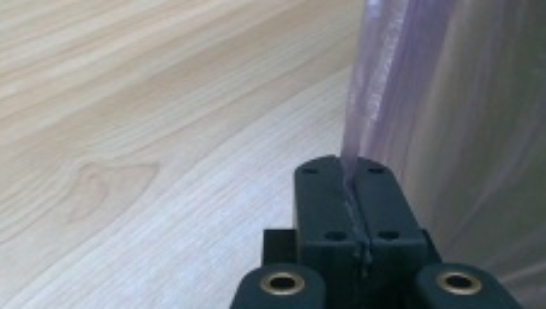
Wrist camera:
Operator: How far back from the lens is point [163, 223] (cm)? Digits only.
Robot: 18.6
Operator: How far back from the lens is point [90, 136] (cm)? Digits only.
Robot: 20.8
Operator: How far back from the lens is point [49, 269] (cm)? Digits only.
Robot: 17.2
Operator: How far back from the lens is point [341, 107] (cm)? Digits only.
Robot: 23.1
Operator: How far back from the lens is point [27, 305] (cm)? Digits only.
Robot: 16.4
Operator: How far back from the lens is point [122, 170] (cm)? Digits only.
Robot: 20.0
